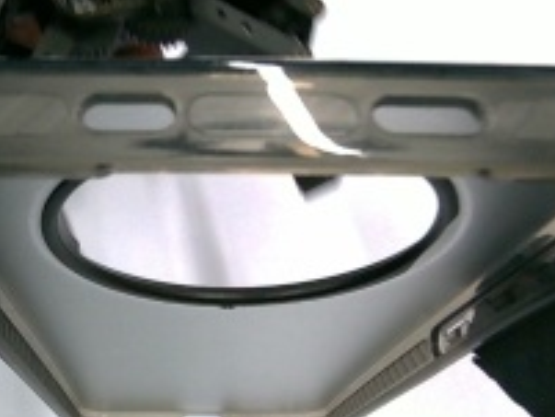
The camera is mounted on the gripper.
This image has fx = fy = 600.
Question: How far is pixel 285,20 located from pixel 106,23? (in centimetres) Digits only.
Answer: 6.6

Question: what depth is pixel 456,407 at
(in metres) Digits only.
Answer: 0.279

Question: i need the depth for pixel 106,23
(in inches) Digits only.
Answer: 7.3

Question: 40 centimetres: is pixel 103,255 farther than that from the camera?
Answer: no

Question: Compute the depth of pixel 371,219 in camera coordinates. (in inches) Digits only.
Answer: 13.8

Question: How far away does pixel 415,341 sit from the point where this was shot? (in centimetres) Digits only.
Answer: 9.8

